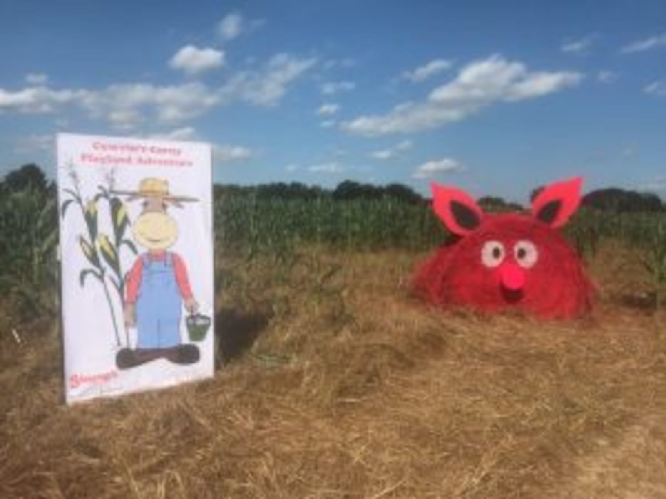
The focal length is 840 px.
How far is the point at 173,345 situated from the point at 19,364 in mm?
1190

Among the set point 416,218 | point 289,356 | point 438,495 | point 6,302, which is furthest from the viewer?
point 416,218

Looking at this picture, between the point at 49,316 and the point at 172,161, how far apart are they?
7.07ft

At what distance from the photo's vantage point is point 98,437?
4.28 metres

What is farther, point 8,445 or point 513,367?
point 513,367

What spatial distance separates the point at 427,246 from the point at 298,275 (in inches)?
254

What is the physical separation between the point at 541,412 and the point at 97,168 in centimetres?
289

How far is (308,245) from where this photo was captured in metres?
16.1

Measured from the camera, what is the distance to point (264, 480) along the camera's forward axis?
3791 millimetres

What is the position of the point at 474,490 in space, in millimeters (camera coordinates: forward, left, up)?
(3766, -633, -1082)

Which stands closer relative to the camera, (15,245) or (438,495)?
(438,495)

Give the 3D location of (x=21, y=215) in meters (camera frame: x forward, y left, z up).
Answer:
(8.45, 3.12, 0.34)

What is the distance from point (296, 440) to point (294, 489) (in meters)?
0.57

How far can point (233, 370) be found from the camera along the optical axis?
546 centimetres

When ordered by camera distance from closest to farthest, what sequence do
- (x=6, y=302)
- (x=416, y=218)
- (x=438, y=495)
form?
(x=438, y=495)
(x=6, y=302)
(x=416, y=218)

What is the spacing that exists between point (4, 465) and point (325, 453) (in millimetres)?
1512

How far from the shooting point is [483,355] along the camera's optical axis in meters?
6.23

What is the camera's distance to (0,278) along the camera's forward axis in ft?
20.9

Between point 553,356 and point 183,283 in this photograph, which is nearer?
point 183,283

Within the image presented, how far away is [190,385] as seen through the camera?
16.7 ft

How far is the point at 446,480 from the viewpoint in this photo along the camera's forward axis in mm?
3863

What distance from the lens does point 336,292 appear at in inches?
290

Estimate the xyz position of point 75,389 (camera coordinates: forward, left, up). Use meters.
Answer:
(4.72, 1.44, -0.78)
